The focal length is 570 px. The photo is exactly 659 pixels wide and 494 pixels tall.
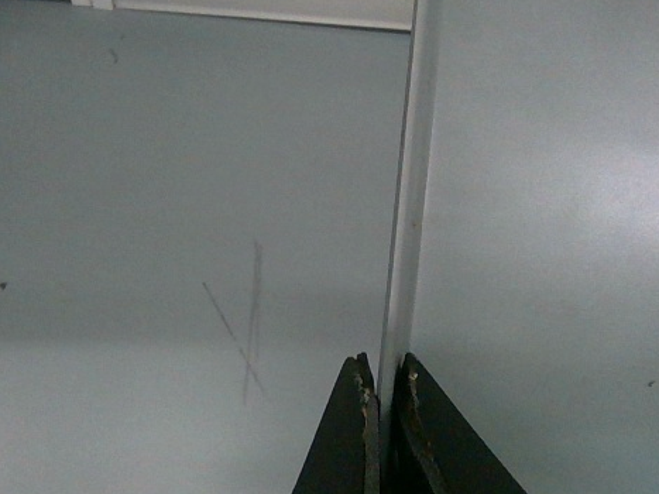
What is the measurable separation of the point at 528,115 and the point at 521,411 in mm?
59

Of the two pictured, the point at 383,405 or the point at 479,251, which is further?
the point at 479,251

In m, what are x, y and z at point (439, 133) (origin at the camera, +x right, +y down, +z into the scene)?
(0.022, -0.023, 0.118)

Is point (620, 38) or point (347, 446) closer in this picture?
point (347, 446)

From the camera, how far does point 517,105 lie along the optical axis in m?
0.11

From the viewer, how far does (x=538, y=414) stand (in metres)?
0.11

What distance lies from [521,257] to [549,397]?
0.03 m

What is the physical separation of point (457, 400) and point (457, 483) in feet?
0.14

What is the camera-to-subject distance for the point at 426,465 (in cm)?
7.6

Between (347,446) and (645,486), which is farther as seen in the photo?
(645,486)

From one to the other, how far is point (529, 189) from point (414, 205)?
0.92 inches

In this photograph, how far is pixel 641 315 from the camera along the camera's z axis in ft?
0.34

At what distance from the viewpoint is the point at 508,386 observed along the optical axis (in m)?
0.11

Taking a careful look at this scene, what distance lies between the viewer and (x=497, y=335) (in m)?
0.11

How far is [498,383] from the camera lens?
0.365 ft

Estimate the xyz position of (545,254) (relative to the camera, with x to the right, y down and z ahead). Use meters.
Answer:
(0.042, 0.002, 0.113)

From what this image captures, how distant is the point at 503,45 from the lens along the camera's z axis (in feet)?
0.35

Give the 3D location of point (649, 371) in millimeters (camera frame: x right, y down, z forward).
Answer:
(62, 24, 111)

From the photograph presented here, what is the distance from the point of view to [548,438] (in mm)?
115

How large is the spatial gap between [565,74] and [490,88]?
0.051ft

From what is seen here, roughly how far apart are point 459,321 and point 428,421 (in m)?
0.03
